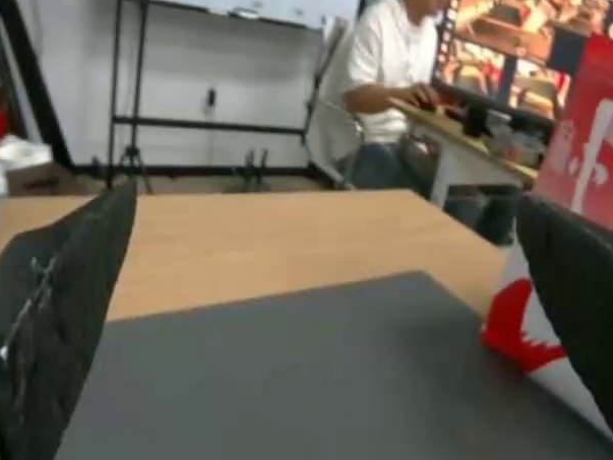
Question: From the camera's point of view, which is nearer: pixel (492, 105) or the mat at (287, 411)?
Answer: mat at (287, 411)

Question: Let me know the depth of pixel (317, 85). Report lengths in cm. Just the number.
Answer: 243.9

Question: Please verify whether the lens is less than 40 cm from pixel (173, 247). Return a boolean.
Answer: false

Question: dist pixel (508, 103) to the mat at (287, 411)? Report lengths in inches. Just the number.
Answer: 54.0

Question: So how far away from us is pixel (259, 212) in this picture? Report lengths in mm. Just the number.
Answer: 778

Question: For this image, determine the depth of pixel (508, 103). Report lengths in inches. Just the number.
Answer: 62.0

